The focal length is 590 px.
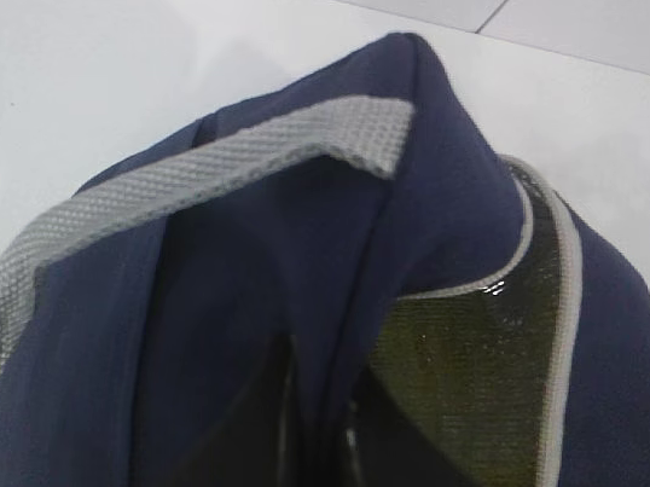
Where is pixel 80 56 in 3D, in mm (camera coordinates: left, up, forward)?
(159, 121, 377)

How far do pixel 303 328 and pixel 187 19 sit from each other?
0.38 metres

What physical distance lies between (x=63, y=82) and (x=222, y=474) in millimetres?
355

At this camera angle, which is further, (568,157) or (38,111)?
(568,157)

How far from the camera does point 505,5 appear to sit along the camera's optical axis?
18.48 inches

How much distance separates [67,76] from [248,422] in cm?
34.8

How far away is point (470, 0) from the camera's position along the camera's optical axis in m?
0.47

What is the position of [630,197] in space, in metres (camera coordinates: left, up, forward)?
(-0.251, 0.038, 0.505)

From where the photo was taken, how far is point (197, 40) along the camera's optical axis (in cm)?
41.7

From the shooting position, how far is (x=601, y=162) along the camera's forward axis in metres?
0.51

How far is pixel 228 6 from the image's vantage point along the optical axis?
43.7 centimetres

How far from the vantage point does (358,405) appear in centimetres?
8.9

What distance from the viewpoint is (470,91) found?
1.608ft

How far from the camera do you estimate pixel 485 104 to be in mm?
484

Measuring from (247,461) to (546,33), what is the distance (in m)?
0.51

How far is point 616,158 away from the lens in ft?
1.69

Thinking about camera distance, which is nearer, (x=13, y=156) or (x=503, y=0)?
(x=13, y=156)

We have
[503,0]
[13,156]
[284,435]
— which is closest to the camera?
[284,435]

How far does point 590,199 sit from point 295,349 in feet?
1.46

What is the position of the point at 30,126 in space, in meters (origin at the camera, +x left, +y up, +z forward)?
(0.175, 0.070, 0.347)

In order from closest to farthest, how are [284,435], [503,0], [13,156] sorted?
[284,435] → [13,156] → [503,0]

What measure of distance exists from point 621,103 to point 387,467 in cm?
55.9
